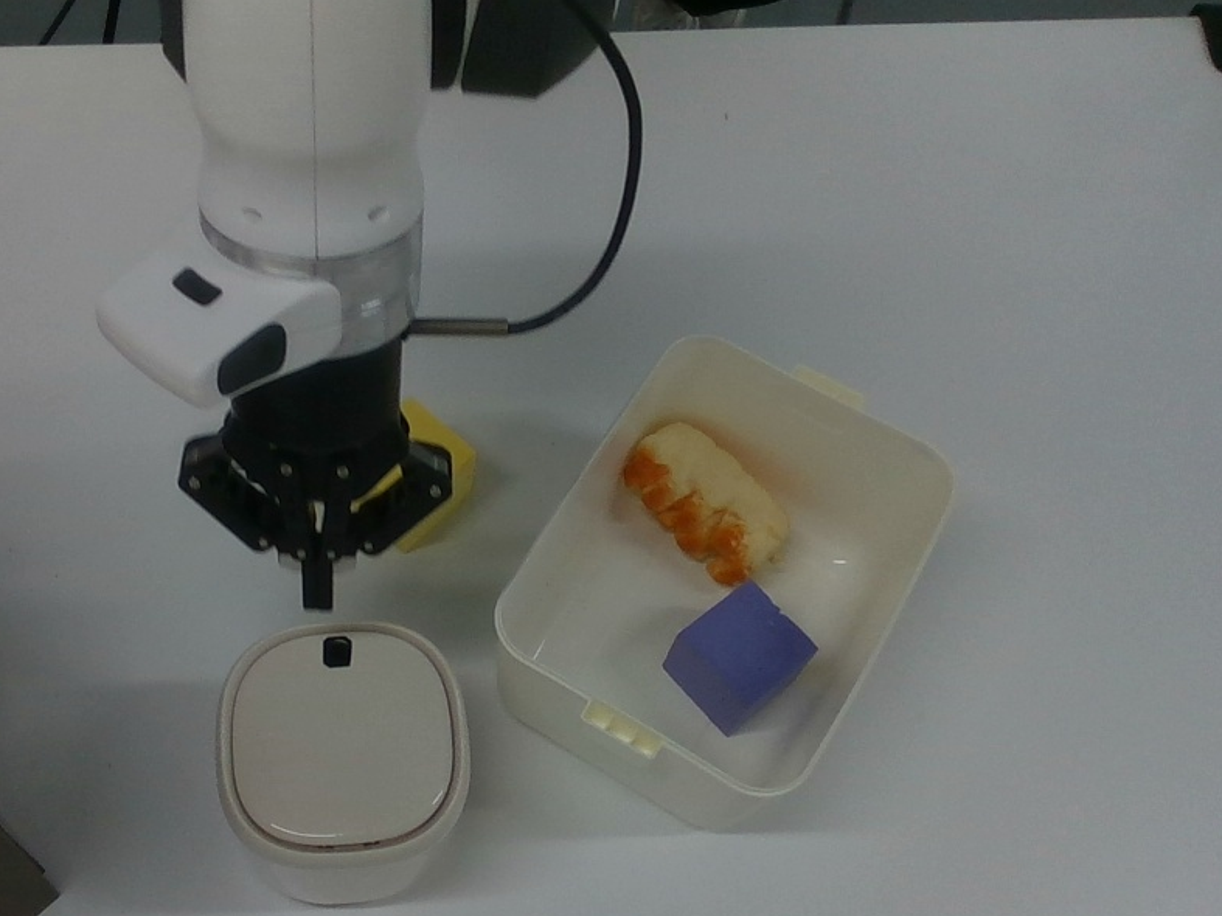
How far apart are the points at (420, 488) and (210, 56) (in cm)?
22.8
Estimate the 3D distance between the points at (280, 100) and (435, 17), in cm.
10.3
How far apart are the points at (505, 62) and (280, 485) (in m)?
0.204
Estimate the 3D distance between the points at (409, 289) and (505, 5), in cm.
11.3
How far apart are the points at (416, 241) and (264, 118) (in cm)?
8.8
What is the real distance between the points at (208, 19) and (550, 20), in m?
0.146
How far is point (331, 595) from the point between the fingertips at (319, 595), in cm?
1.2
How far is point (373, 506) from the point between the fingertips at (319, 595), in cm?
6.3
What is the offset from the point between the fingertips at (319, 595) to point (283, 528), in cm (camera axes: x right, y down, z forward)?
-1.3, -3.3, -5.8
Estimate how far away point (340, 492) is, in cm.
62.6
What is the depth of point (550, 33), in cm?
53.8
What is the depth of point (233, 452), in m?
0.619
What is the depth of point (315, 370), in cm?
55.5
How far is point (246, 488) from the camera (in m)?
0.655
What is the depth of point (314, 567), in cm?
67.3
